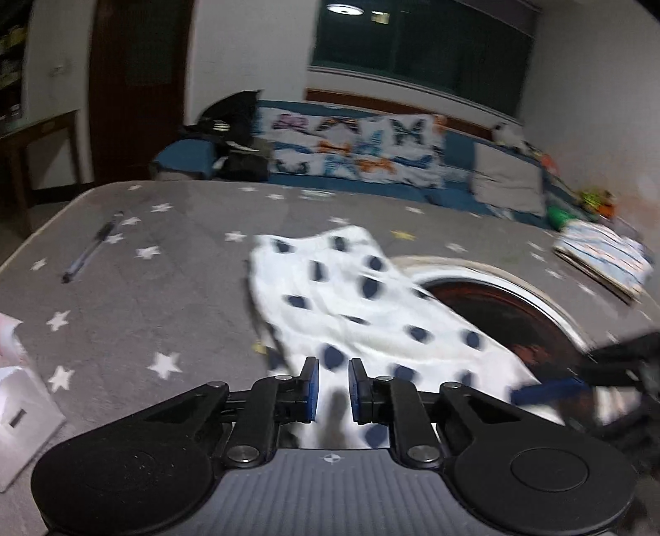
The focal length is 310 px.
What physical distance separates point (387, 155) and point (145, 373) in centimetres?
190.1

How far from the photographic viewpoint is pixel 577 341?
267 mm

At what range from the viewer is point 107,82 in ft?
5.466

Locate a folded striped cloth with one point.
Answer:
[602, 259]

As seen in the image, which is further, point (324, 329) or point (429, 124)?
point (429, 124)

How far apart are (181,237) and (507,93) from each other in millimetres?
3507

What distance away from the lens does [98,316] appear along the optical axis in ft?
0.677

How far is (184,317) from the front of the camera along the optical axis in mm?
226

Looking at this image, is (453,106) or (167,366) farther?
(453,106)

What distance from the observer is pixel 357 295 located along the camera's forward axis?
26.8cm

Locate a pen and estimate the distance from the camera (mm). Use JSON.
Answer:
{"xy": [92, 253], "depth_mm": 276}

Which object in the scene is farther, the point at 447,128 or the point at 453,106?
the point at 453,106

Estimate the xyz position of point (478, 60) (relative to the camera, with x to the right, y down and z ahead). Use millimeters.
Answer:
(1461, -2122, 2321)

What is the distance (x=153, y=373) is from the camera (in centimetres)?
17.8

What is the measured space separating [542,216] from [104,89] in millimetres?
3543

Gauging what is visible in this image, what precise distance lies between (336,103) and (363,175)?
807 mm

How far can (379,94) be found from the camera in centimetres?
228.3

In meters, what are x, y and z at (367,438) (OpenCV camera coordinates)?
(0.020, 0.093, 0.151)

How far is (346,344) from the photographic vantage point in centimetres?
22.1
